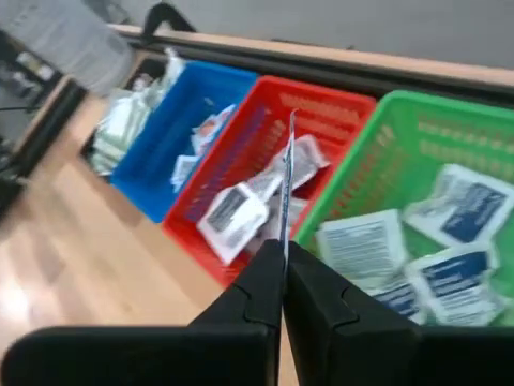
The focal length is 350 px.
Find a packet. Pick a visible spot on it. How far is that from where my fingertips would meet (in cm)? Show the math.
Where the fingertips would meet: at (281, 254), depth: about 10.9 cm
Packet: at (463, 214), depth: about 20.9 cm
Forward = object depth - fingertip depth = 20.9 - 10.9 = 10.0 cm
Right of the fingertips: about 12.0 cm
Down from the fingertips: about -0.6 cm
Distance = sqrt(forward^2 + right^2 + down^2) = sqrt(10.0^2 + 12.0^2 + (-0.6)^2) = 15.6 cm
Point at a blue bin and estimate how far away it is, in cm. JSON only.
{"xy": [212, 82], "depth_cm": 36.4}
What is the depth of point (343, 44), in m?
1.534
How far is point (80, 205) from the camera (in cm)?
48.9
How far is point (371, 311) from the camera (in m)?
0.063
